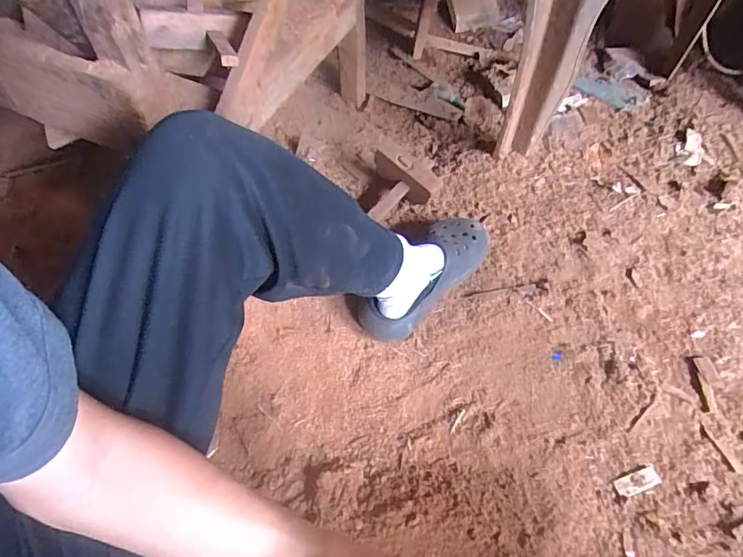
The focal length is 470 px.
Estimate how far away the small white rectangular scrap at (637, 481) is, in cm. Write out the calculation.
Edges: (616, 491), (657, 473)
Real size ≈ 5.9 cm
Size in the image = √((657 − 616)² + (491 − 473)²) = 45 px
Depth = focal length × real size / size in the image = 470 × 5.9 / 45 = 61.6 cm
